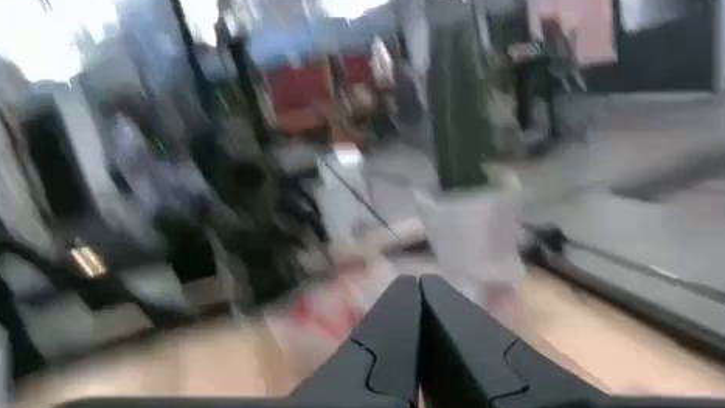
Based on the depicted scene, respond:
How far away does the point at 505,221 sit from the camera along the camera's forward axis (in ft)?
1.976

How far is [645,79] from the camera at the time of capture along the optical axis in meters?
3.795

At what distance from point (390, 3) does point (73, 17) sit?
6.632 feet

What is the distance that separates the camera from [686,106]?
3.965 m

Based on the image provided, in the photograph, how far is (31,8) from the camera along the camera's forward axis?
2.578 metres

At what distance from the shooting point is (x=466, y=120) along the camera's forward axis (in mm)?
610

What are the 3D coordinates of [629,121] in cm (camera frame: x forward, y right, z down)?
(402.2, 214.3, -66.0)

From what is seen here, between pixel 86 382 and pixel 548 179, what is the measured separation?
3179 millimetres

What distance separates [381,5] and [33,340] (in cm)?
333.2

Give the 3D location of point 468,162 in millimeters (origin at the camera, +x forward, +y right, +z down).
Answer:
(621, 130, -51)

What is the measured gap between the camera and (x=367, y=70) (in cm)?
372.4

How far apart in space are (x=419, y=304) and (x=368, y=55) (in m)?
3.775

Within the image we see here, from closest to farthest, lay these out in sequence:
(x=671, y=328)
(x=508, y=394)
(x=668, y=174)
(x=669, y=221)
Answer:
(x=508, y=394), (x=671, y=328), (x=669, y=221), (x=668, y=174)

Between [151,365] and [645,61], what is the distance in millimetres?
4107

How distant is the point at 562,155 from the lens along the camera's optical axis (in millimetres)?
3832

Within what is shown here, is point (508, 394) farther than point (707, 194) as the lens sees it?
No

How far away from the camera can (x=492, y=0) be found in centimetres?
365.8

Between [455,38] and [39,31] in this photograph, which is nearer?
[455,38]

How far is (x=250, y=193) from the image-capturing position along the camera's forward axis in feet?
2.074

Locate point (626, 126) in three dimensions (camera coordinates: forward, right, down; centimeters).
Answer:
(414.7, 218.3, -64.1)

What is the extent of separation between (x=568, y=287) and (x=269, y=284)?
1.417 ft

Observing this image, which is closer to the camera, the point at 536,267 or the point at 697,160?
the point at 536,267

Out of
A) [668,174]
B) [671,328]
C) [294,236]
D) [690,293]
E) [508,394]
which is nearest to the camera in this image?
[508,394]
